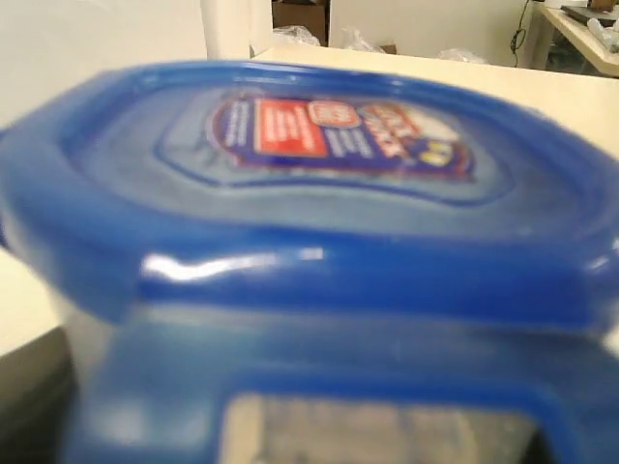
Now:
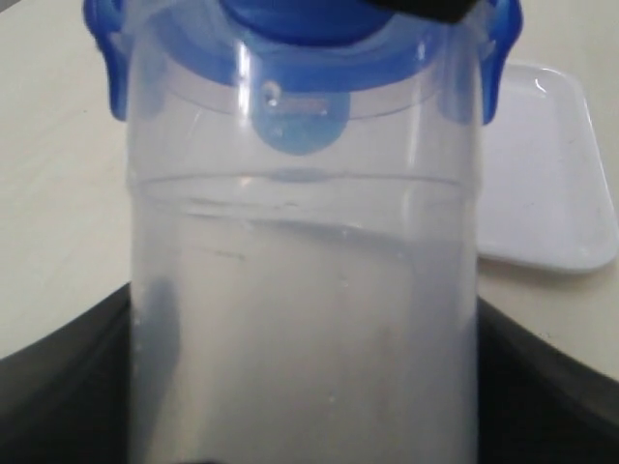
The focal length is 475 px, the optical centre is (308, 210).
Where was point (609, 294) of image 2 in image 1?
out of view
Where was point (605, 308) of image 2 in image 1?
out of view
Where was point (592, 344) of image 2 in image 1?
out of view
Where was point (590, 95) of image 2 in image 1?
out of view
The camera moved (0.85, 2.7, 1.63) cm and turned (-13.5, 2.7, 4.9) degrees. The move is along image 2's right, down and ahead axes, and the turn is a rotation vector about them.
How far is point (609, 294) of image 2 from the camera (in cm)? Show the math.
Match in image 1: out of view, so can't triangulate
Estimated depth ≈ 21.7 cm
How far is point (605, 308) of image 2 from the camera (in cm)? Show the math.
Match in image 1: out of view, so can't triangulate
Estimated depth ≈ 21.1 cm
